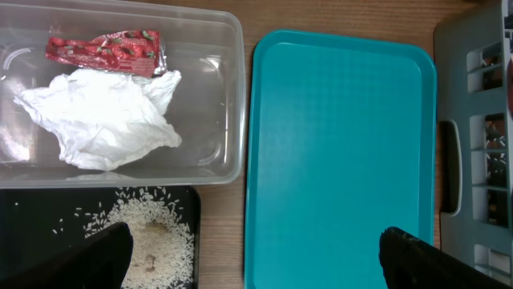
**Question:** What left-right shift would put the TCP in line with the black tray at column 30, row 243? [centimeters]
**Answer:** Close to 29.2 centimeters to the left.

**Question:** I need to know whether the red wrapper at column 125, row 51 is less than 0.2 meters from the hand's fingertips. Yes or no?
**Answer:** No

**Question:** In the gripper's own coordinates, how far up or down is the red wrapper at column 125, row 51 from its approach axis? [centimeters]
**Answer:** You'd move 3.5 centimeters up.

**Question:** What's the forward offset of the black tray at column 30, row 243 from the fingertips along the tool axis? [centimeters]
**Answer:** The black tray at column 30, row 243 is 17.1 centimeters ahead.

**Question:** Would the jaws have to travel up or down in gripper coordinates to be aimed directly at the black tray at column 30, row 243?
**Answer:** Shift down.

